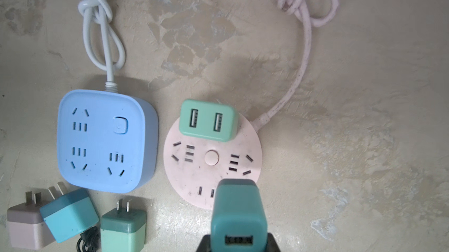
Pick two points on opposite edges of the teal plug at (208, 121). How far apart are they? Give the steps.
Actual span ≈ 2.5 cm
Edges: (206, 138), (211, 102)
Apparent span = sqrt((211 - 206)^2 + (138 - 102)^2) = 36 px
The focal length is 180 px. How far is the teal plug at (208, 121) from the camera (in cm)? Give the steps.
Depth = focal length * actual span / apparent span = 180 * 2.5 / 36 = 12.5 cm
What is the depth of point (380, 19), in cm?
18.1
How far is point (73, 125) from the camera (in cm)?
18.5
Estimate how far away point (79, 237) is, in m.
0.230
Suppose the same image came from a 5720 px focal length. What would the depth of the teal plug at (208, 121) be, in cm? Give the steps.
Depth = focal length * actual span / apparent span = 5720 * 2.5 / 36 = 397.2 cm
